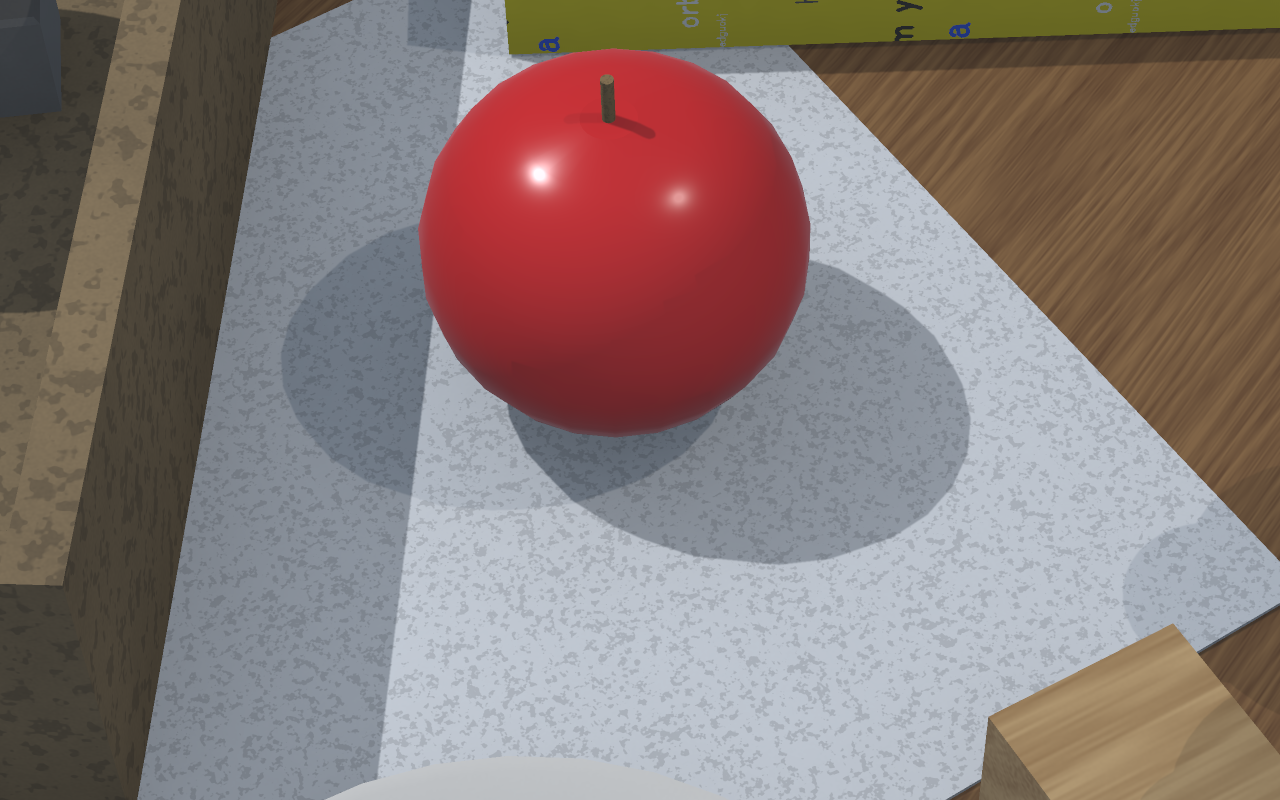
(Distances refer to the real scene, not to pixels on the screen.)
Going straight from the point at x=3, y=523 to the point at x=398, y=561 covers 3.0in.
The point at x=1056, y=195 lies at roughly 25.8in from the camera.
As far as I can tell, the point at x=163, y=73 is 22.7in from the camera.
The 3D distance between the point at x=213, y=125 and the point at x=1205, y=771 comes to 9.3in.
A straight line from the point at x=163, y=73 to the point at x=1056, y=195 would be 7.5in long.
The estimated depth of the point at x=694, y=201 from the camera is 22.5in.
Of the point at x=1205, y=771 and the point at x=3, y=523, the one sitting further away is the point at x=3, y=523.
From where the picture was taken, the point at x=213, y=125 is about 24.6in away.
